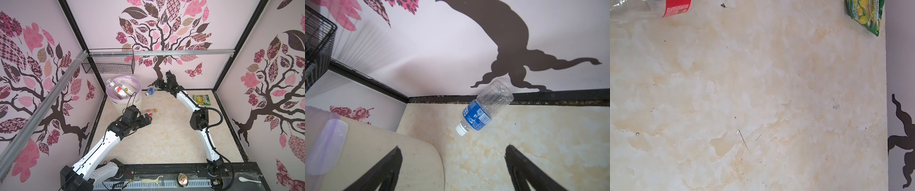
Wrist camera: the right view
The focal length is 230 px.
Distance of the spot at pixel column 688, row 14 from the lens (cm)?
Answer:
29.3
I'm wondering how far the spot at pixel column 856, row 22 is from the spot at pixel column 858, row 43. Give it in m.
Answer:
0.051
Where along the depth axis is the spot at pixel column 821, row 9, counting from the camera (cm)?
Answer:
50.6
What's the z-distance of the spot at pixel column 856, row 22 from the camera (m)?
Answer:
0.606
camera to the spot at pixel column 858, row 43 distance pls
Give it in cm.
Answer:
61.1
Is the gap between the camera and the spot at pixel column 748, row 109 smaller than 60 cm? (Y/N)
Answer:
Y
